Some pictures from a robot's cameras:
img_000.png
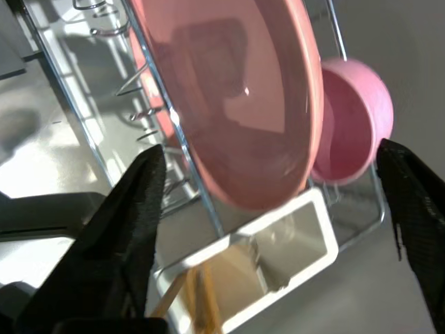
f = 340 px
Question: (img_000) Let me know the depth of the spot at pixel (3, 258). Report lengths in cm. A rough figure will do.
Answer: The depth is 55 cm.

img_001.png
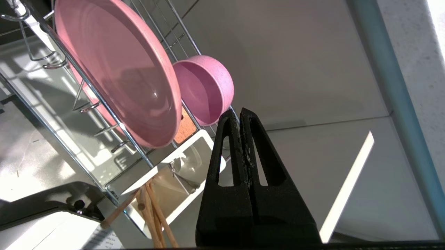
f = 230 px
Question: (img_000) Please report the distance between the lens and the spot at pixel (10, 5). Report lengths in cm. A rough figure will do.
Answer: Roughly 61 cm.

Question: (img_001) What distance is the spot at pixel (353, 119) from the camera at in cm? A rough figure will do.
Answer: It's about 34 cm away.

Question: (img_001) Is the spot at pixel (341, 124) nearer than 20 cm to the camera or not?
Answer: Nope

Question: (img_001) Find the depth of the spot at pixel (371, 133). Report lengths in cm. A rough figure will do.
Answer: I'd estimate 33 cm.

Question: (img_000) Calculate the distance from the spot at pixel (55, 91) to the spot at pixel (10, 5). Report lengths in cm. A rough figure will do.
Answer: roughly 19 cm

